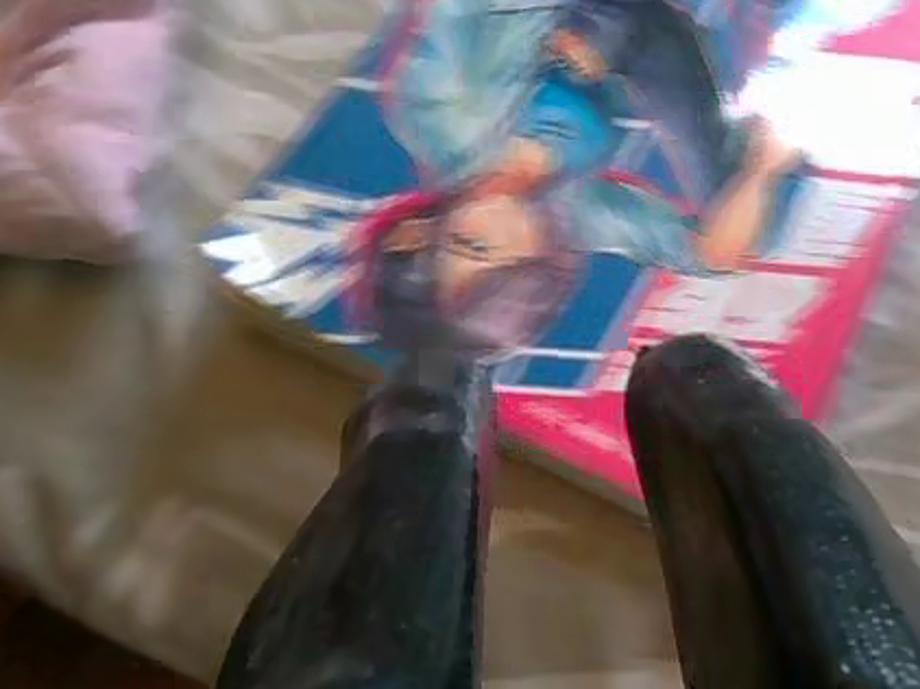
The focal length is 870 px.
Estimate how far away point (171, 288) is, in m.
0.232
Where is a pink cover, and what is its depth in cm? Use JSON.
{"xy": [18, 86], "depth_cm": 23.0}
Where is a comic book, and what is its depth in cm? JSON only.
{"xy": [648, 118], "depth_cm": 24.0}
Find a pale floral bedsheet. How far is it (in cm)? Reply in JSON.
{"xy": [94, 430], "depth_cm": 23.1}
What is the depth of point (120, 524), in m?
0.230
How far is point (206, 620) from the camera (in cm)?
22.7
